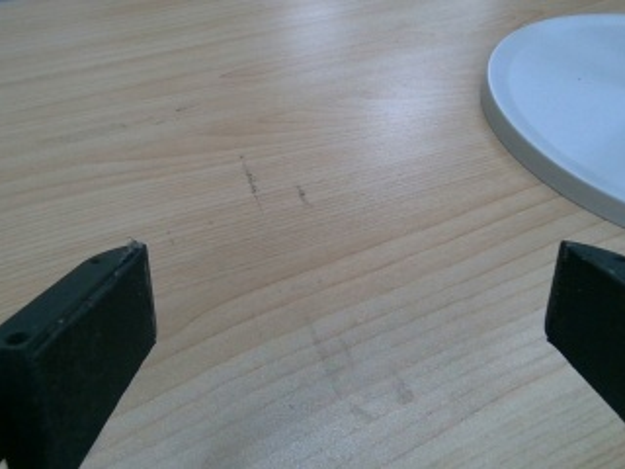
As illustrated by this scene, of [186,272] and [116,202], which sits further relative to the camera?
[116,202]

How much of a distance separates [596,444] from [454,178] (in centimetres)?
12.4

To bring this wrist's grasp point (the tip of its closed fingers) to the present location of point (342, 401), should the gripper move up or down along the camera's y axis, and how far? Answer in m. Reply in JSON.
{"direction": "down", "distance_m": 0.049}

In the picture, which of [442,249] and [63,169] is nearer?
[442,249]

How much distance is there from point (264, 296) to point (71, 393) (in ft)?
0.35

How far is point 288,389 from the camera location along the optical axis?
5.75 inches

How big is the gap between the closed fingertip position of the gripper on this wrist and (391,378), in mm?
59

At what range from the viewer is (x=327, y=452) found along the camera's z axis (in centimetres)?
13.4

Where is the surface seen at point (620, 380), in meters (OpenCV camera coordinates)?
(0.055, 0.026, 0.076)

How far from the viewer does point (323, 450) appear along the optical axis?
0.439 ft

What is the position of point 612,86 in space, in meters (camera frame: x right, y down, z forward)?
(0.172, -0.085, 0.245)

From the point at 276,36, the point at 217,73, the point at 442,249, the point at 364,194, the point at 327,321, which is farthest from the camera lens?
the point at 276,36

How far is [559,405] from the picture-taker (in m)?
0.14

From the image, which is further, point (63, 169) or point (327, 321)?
point (63, 169)

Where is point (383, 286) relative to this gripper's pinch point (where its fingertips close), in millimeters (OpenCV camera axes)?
(21, 13, 59)

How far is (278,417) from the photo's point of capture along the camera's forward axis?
14.0cm

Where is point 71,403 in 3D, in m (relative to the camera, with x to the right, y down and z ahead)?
(-0.038, 0.027, 0.066)

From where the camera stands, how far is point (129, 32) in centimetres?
31.1

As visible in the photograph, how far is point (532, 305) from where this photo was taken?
0.17 m

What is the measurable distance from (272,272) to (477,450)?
97 millimetres

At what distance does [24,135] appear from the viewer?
23.5 cm

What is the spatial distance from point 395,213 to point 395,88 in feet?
0.34

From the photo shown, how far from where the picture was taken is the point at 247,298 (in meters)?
0.17

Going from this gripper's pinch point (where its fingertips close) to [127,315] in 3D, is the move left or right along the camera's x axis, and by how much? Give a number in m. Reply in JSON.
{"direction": "left", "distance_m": 0.044}

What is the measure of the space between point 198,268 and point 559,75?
0.24 meters

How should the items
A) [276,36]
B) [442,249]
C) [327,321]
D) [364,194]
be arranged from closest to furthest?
[327,321] < [442,249] < [364,194] < [276,36]

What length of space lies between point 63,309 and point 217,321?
98mm
